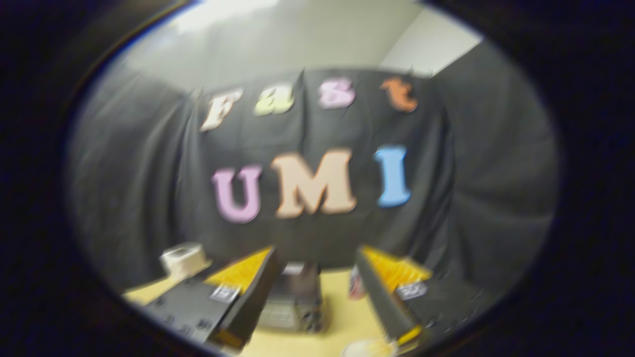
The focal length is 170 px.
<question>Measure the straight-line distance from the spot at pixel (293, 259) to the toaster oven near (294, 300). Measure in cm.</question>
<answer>~51.5 cm</answer>
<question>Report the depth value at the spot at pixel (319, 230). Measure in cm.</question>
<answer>~74.6 cm</answer>
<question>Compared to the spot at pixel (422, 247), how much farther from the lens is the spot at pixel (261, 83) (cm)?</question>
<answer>~19.6 cm</answer>
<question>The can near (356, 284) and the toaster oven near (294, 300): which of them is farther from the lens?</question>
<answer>The can</answer>
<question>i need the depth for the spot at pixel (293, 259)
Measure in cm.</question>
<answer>~73.4 cm</answer>
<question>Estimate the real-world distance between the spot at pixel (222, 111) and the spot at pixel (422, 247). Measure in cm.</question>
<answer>~158.8 cm</answer>
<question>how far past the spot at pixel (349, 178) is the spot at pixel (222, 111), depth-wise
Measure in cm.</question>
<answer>~15.0 cm</answer>
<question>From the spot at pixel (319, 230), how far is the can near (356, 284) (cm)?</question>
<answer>~35.3 cm</answer>
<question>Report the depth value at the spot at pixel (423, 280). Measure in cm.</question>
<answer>~6.2 cm</answer>
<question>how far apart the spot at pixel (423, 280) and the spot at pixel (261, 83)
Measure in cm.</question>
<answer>~126.7 cm</answer>
